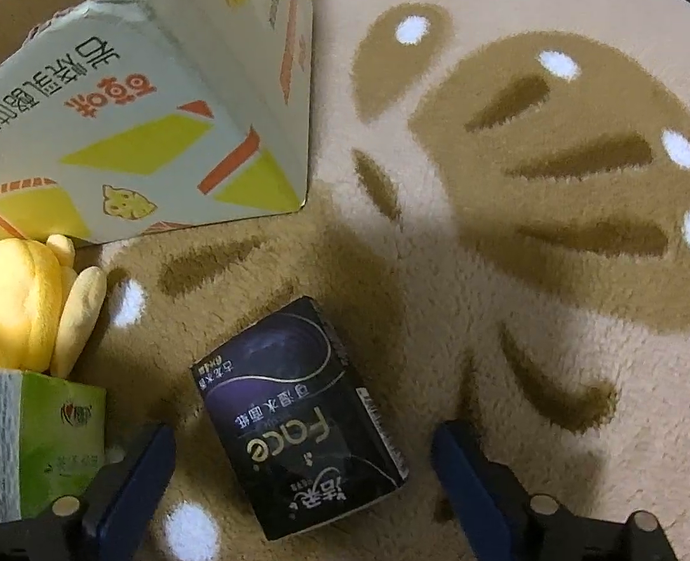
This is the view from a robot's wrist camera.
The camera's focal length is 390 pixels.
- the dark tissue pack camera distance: 10.5 centimetres.
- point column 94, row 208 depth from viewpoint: 13.0 centimetres.
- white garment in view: No.
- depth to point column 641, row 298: 11.3 centimetres.
